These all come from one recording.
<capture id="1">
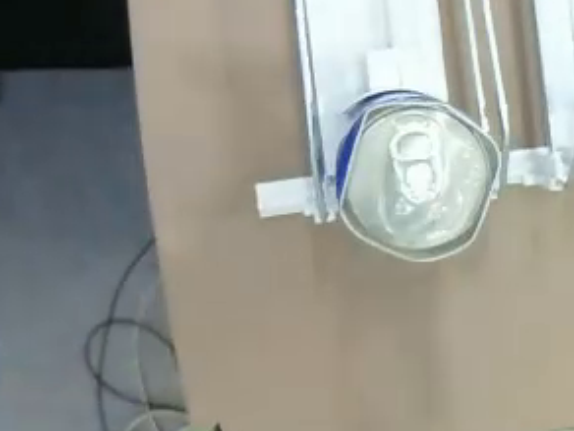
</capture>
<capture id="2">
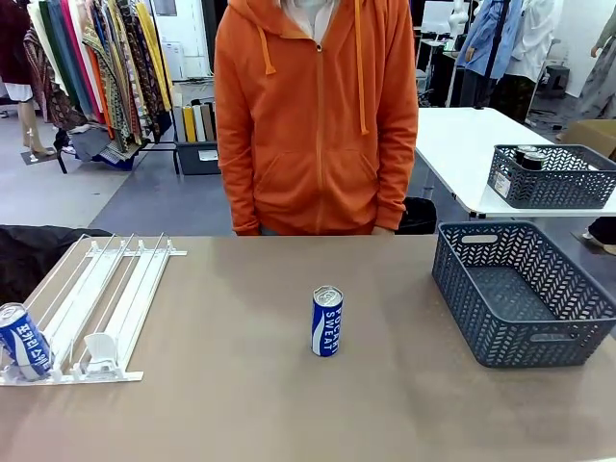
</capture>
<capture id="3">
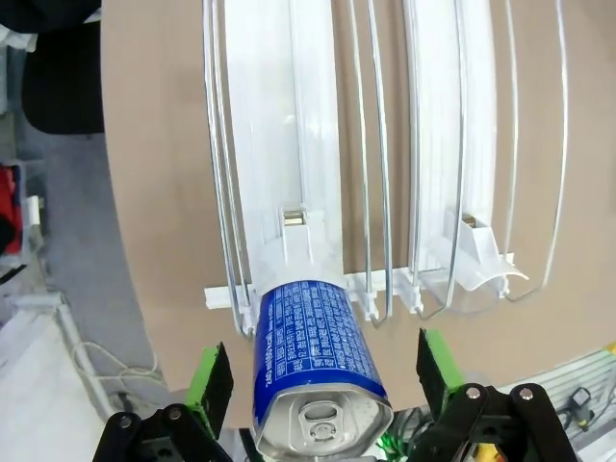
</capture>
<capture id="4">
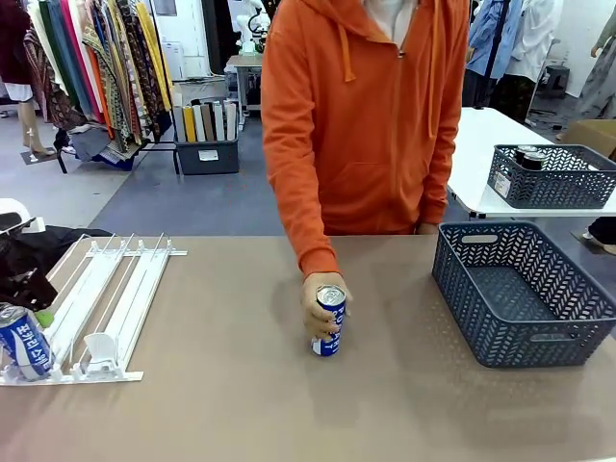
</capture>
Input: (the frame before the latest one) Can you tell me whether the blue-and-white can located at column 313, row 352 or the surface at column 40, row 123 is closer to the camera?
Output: The blue-and-white can located at column 313, row 352
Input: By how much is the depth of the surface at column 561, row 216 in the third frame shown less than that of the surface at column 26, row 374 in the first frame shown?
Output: 44.7 inches
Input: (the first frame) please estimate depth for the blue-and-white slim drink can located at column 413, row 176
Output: 8.5 inches
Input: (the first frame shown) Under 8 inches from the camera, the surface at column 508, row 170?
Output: No
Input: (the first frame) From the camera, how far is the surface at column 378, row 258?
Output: 14.4 inches
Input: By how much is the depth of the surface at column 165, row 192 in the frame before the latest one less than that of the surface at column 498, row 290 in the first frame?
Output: 5.9 inches
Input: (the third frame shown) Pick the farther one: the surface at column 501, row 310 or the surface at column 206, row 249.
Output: The surface at column 501, row 310
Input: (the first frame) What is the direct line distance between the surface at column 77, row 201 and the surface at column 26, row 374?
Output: 15.1 inches
